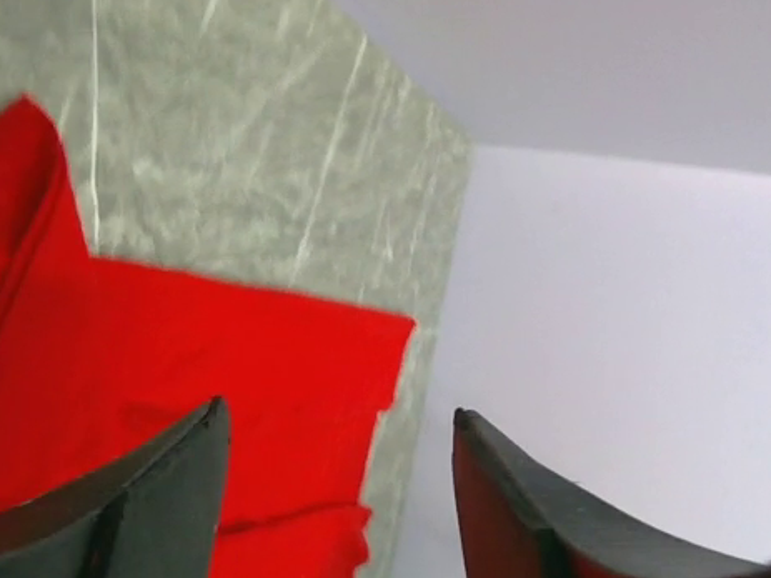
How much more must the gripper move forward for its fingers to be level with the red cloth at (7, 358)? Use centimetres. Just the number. 5.2
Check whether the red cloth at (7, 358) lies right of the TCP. No.
